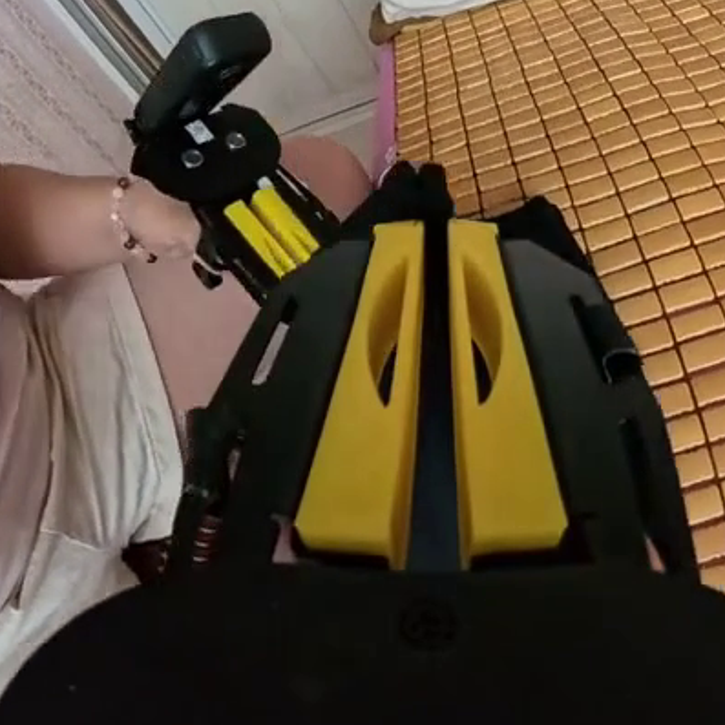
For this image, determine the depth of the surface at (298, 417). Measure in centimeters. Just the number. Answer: 7.9
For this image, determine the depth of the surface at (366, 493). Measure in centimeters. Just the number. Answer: 7.1
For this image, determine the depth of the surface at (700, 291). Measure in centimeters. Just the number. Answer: 32.6
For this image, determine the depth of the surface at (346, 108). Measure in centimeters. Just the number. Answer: 146.6
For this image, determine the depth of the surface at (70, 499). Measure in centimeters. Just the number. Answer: 40.1
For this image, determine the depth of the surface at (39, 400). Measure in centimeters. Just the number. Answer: 39.1
